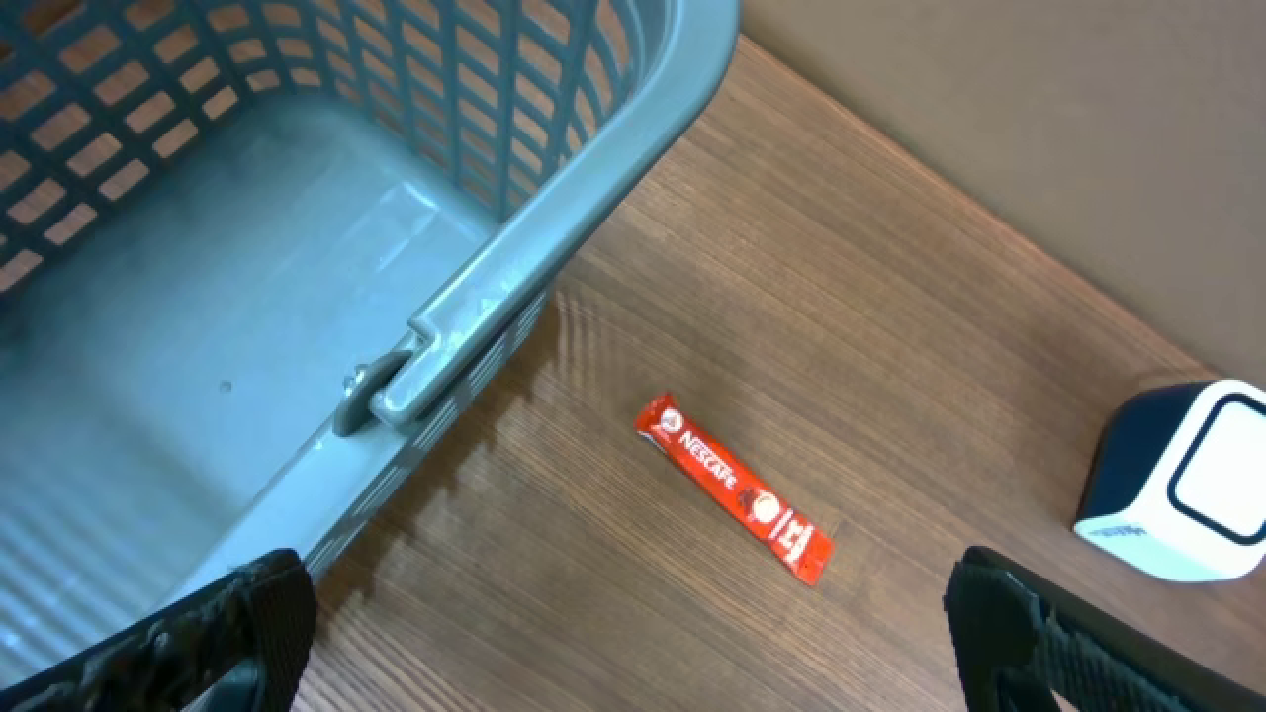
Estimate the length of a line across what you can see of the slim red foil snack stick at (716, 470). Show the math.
Actual span ≈ 15.7 cm
Opposite edges: (646, 406), (824, 567)
Span in pixels = √((824 − 646)² + (567 − 406)²) = 240 px
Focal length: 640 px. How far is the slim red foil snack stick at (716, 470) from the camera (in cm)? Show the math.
Distance from the camera = focal length × actual span ÷ span in pixels = 640 × 15.7 ÷ 240 = 41.9 cm
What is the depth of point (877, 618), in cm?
42.0
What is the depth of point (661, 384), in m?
0.438
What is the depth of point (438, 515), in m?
0.395
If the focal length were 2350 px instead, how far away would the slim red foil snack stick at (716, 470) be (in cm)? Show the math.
Distance from the camera = focal length × actual span ÷ span in pixels = 2350 × 15.7 ÷ 240 = 153.7 cm
